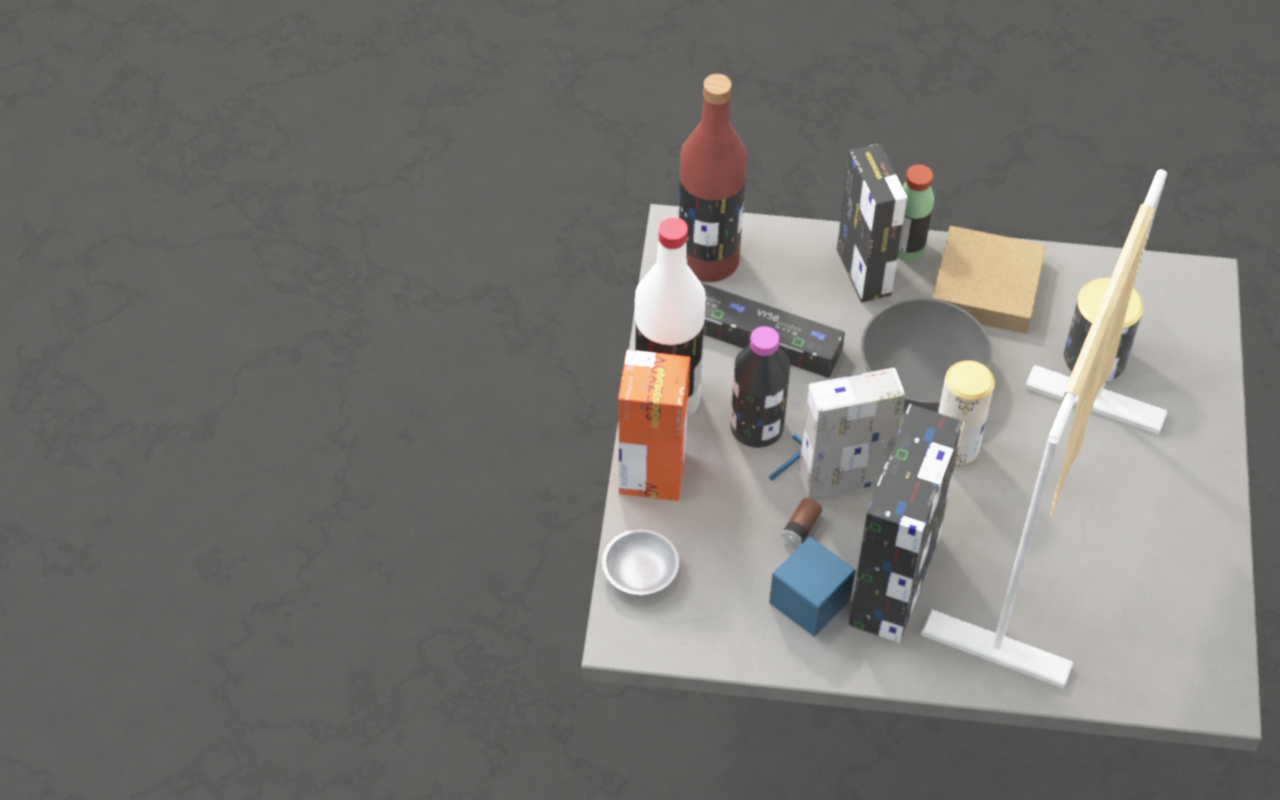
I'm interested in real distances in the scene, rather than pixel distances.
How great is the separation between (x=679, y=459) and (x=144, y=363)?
1310 mm

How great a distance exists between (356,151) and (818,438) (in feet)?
5.046

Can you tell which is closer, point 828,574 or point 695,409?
point 828,574

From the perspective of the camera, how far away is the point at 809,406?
2457 mm

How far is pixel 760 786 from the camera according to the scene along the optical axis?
3.096m

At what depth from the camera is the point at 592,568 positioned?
3298 millimetres

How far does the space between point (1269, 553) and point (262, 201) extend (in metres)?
1.671

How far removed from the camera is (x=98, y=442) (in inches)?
134.66

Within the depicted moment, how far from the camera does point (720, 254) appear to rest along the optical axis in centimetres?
269.6

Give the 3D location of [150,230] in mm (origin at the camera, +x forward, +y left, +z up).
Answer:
(3666, 788, 273)

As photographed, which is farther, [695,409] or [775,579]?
[695,409]

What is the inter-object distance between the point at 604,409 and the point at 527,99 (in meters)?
0.658

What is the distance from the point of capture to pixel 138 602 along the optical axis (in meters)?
3.257

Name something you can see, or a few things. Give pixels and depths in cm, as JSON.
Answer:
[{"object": "battery", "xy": [802, 522], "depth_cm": 250.5}, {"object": "bowl", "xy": [923, 345], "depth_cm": 267.7}]

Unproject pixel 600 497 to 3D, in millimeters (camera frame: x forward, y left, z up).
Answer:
(3371, 58, -144)

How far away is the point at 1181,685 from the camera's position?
241.8cm

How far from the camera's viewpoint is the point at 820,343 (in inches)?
103.83

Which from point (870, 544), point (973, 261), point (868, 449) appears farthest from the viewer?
point (973, 261)
